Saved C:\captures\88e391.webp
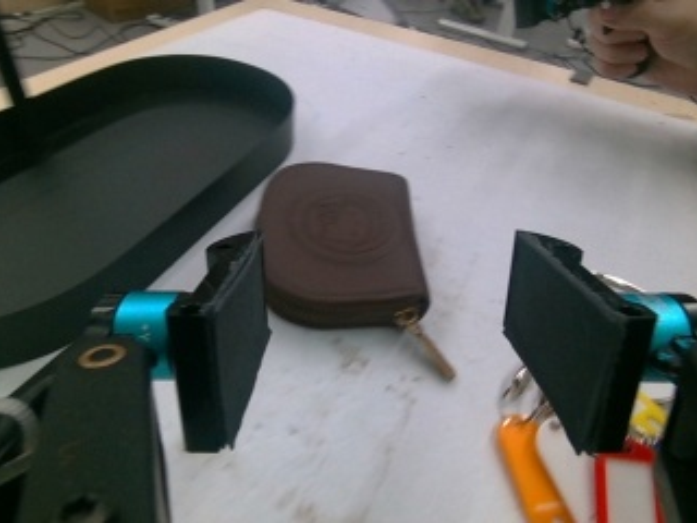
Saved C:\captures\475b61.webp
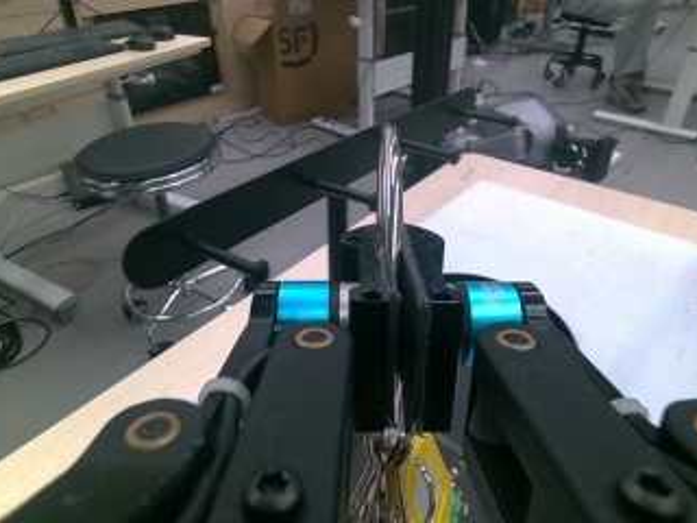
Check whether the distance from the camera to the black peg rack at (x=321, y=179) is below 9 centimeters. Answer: no
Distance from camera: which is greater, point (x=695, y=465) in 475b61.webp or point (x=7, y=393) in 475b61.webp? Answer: point (x=7, y=393) in 475b61.webp
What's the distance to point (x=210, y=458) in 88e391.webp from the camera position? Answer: 17.8 centimeters
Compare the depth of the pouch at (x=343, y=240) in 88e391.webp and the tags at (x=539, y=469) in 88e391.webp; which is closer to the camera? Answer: the tags
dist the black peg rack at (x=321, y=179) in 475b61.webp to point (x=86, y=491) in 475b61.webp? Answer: 18.4 centimeters
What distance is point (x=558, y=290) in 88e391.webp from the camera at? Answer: 8.8 centimeters
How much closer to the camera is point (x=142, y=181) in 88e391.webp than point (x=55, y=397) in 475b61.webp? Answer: 82.4 centimeters
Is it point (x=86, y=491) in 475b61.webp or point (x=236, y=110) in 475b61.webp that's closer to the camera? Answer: point (x=86, y=491) in 475b61.webp
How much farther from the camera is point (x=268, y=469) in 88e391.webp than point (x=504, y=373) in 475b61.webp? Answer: 11.0 centimeters
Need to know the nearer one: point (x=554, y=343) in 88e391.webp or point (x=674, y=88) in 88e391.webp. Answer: point (x=554, y=343) in 88e391.webp
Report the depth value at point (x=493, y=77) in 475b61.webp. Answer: 312.2 centimeters
